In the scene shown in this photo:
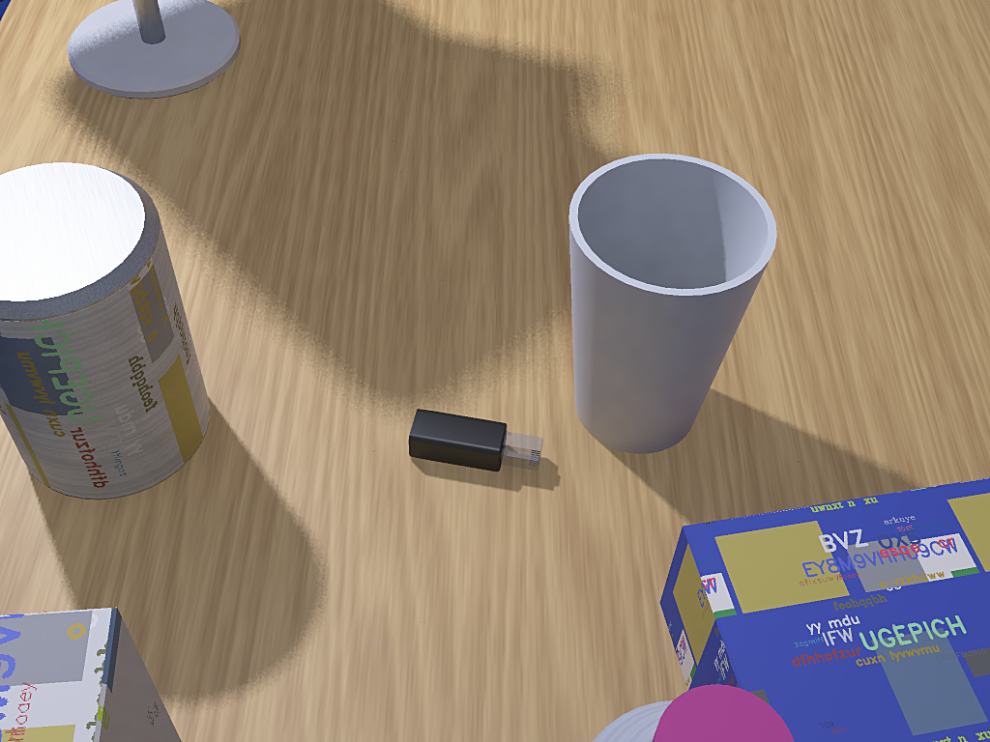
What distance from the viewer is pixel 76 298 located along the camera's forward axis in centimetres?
35.3

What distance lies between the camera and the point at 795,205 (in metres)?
0.55

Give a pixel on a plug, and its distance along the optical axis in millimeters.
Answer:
[471, 442], 438 millimeters

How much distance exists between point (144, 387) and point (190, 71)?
0.26 m

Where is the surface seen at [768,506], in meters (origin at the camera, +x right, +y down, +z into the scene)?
(0.107, 0.053, 0.440)

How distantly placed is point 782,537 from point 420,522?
0.452 feet

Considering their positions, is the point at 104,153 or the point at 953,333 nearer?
the point at 953,333

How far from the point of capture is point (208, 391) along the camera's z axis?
46.8 cm

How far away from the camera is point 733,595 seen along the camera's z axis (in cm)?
35.4

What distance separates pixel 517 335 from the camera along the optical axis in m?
0.49

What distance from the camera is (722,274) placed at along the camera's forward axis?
1.405ft

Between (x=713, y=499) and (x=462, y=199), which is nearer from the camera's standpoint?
(x=713, y=499)

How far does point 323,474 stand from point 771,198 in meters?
0.27

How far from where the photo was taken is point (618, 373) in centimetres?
41.3

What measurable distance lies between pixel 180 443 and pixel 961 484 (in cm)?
28.3

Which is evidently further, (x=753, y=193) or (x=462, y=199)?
(x=462, y=199)

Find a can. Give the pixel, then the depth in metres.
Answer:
(93, 334), 0.364 metres

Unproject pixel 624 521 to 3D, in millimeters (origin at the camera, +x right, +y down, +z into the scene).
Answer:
(50, 58, 434)

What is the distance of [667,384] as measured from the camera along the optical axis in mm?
412
